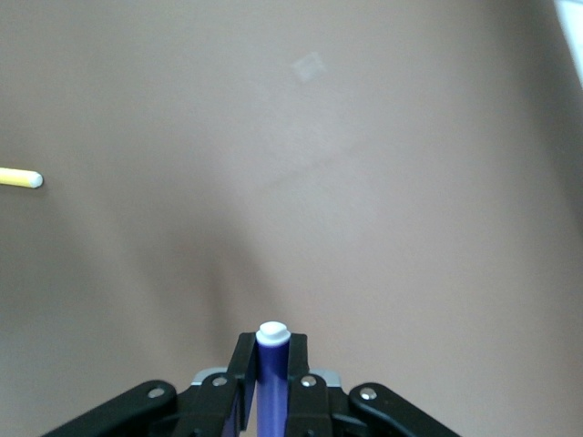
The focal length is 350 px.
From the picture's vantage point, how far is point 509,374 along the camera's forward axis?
411 millimetres

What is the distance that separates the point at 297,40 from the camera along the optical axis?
0.36 metres

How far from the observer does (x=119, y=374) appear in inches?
15.01

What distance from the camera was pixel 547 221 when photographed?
0.40 meters

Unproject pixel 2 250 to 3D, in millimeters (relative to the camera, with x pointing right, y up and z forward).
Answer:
(-301, -29, 361)

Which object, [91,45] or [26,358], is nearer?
[91,45]

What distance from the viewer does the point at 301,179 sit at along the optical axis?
1.225 feet

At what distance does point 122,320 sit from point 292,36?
347mm

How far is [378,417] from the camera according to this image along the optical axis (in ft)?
0.32

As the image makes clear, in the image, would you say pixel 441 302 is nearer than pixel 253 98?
No

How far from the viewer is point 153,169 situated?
0.36 metres

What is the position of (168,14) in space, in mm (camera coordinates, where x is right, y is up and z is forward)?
(-126, 208, 349)

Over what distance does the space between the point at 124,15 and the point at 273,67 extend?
155 mm

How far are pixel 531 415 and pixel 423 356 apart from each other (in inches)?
6.17

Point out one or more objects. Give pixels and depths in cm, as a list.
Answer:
- yellow pen [20,177]: 34.6 cm
- purple pen [271,378]: 15.0 cm

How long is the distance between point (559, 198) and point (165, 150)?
1.428 ft

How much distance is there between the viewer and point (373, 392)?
0.11m
